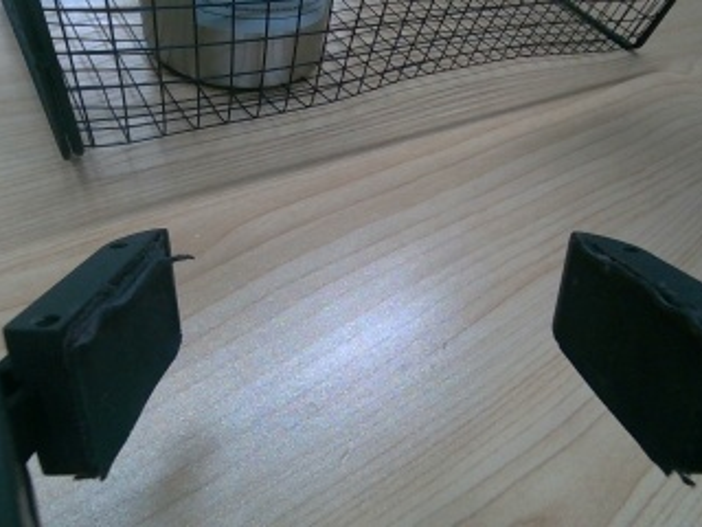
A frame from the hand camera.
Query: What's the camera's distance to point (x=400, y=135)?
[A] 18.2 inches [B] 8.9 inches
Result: [B] 8.9 inches
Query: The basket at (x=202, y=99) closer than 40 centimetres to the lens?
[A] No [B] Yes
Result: [B] Yes
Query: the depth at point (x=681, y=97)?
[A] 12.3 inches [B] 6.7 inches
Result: [A] 12.3 inches
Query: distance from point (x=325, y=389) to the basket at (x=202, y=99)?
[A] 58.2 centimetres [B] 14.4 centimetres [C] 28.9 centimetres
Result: [B] 14.4 centimetres
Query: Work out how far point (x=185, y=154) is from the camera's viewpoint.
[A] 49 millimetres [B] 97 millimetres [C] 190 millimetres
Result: [C] 190 millimetres
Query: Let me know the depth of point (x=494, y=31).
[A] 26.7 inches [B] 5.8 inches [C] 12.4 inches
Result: [C] 12.4 inches
